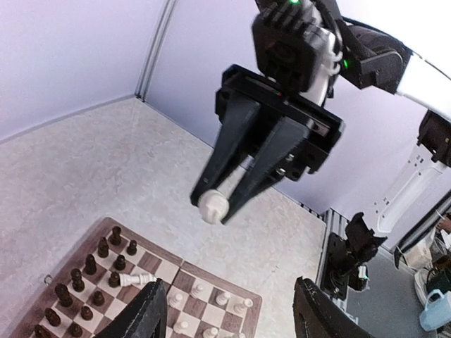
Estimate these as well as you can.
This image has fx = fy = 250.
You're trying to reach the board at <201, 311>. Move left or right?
left
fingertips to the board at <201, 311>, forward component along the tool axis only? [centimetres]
13.1 cm
